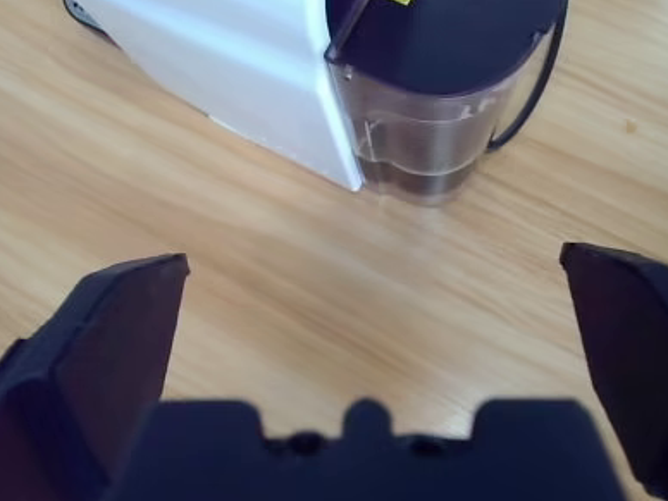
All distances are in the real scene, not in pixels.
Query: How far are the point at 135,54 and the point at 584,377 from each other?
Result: 35.6 cm.
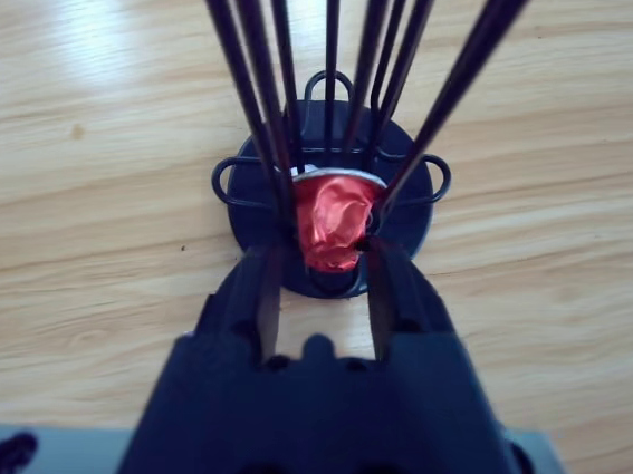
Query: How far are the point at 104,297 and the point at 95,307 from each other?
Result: 0.7 cm.
